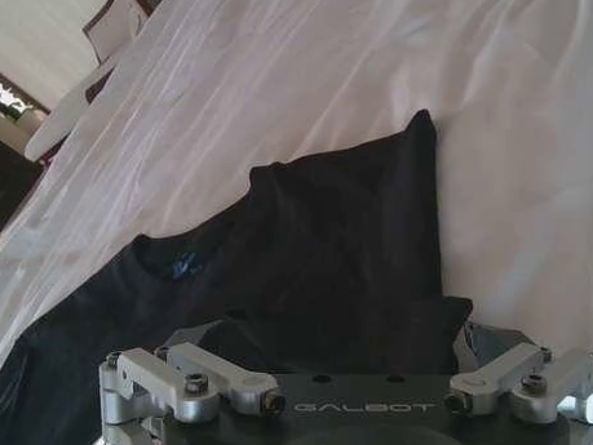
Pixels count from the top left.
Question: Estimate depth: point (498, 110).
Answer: about 298 millimeters

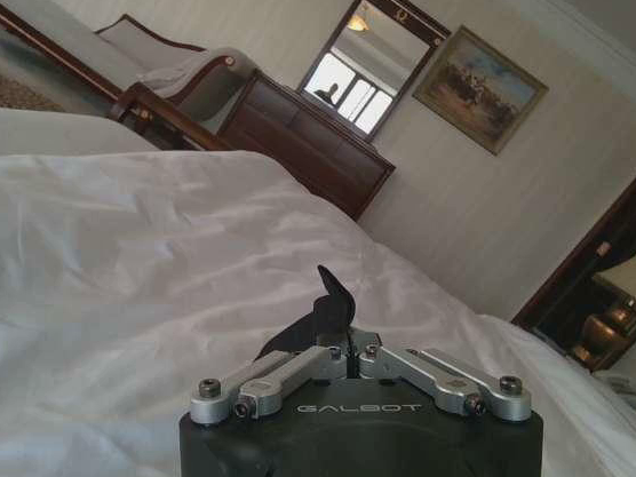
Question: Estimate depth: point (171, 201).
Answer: about 652 millimeters

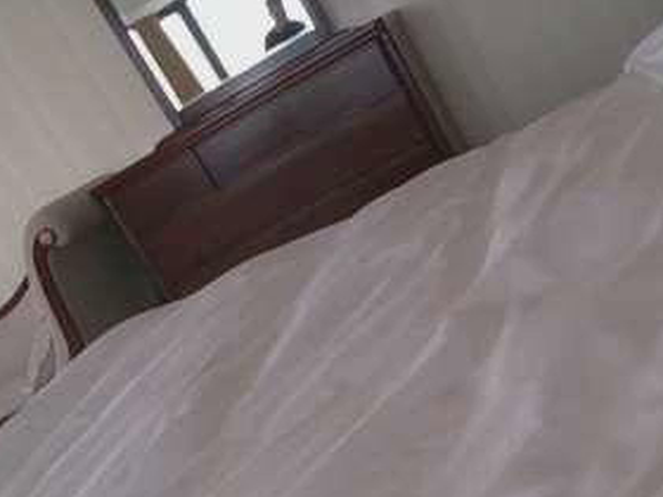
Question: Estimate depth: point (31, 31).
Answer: about 3655 millimeters

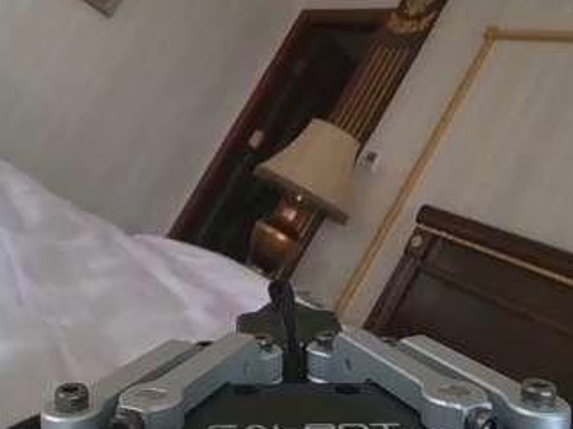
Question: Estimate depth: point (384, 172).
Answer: about 2939 millimeters

